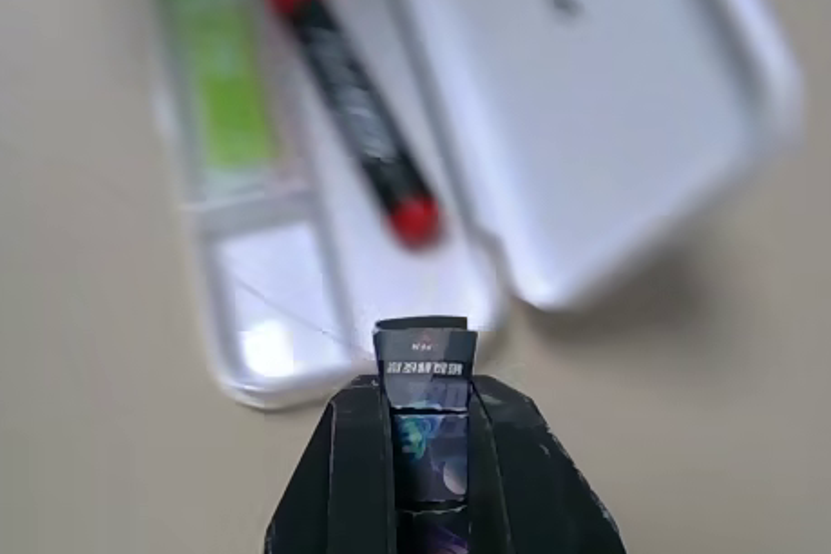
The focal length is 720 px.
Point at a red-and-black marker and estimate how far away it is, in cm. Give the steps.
Location: (362, 114)
Edge pixels: (328, 103), (369, 81)
Size in pixels = √((369 − 328)² + (103 − 81)²) = 47 px
Physical size ≈ 1.5 cm
Distance from the camera = focal length × physical size / size in pixels = 720 × 1.5 / 47 = 23.0 cm
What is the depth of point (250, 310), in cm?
21.7
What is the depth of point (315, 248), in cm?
22.2
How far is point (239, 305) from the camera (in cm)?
21.7
